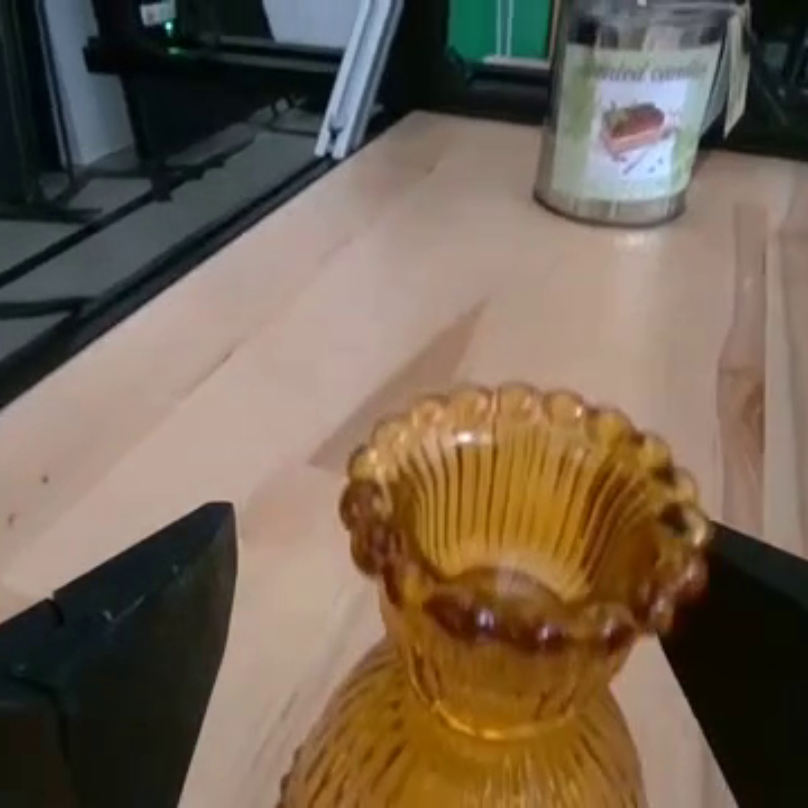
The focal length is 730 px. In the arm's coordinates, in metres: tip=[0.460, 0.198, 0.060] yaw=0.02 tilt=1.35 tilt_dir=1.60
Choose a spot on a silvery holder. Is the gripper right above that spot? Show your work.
Silvery holder: pixel (636, 113)
Going straight down, the gripper lands at: (436, 766)
Gap right in the image ≈ 0.102 m
Gap up in the image ≈ 0.260 m
Image right, in the arm's axes = (cos(yaw), sin(yaw)) = (cos(0.02), sin(0.02)) = (1.000, 0.020)
Image up, in the arm's axes = (-sin(yaw), cos(yaw)) = (-0.020, 1.000)
Move = gap right × image right + gap up × image up = 0.102 × (1.000, 0.020) + 0.260 × (-0.020, 1.000) = (0.097, 0.262) m
Goal = tip + move = (0.460, 0.198) + (0.097, 0.262) = (0.557, 0.460) m
Distance to move = √(0.097² + 0.262²) = 0.279 m
Lined up (within 0.02 m)? 0.279 ≥ 0.02, so no
